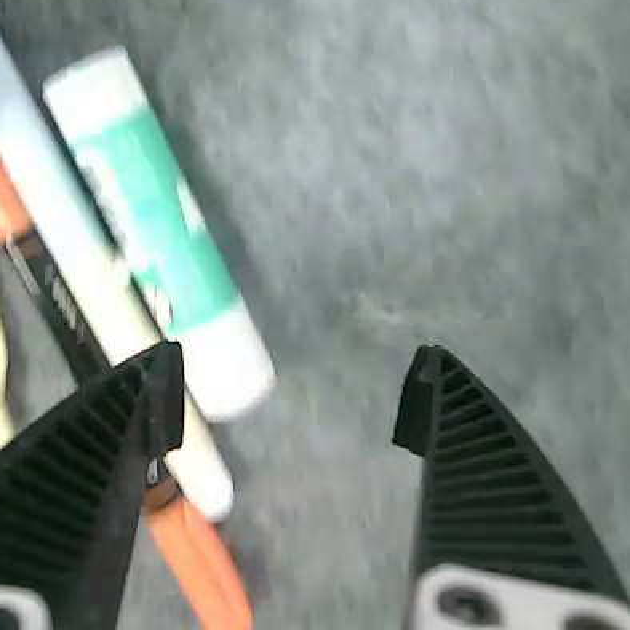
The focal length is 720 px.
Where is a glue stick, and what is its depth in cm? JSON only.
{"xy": [96, 101], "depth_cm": 15.8}
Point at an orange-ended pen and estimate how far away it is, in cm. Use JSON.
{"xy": [189, 542], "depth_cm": 18.3}
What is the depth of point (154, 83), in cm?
17.4
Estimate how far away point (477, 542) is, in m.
0.084
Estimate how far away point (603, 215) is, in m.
0.192
